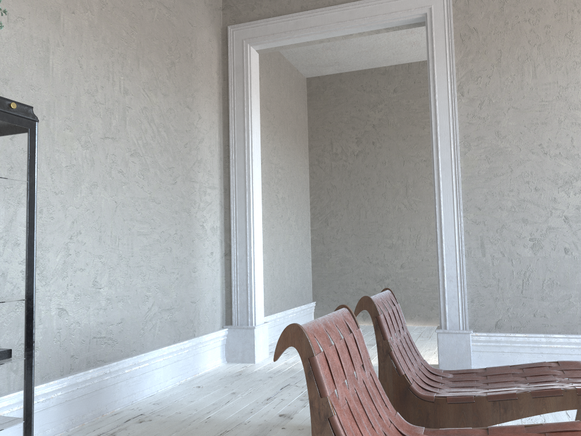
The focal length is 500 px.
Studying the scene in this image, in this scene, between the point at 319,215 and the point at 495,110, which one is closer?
the point at 495,110

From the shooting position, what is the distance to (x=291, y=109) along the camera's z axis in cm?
623

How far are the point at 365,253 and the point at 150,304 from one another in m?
3.49

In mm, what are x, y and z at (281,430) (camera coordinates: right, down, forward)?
(-157, 1089, 2582)

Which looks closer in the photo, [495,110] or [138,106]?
[138,106]

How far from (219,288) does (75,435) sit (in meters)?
1.84

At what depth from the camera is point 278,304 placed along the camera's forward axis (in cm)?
551

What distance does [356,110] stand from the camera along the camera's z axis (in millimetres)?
6574

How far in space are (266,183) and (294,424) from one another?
3.11 m

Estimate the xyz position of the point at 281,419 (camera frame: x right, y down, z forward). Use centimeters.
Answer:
(-17, 110, 276)

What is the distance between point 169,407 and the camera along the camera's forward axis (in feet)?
9.92

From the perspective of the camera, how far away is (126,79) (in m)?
3.29

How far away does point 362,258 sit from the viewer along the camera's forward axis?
6.42 m

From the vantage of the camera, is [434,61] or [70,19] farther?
[434,61]

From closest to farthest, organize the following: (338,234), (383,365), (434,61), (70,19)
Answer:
1. (383,365)
2. (70,19)
3. (434,61)
4. (338,234)

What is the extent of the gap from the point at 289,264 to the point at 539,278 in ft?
9.76

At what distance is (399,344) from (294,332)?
3.41 ft

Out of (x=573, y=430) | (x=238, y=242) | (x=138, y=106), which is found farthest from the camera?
(x=238, y=242)

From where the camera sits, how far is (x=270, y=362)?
4.24m

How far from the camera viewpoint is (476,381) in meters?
2.24

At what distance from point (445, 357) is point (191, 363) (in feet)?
6.25

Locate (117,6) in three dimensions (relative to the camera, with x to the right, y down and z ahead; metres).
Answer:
(-1.25, -1.36, 3.24)

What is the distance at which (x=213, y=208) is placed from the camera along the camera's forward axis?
168 inches
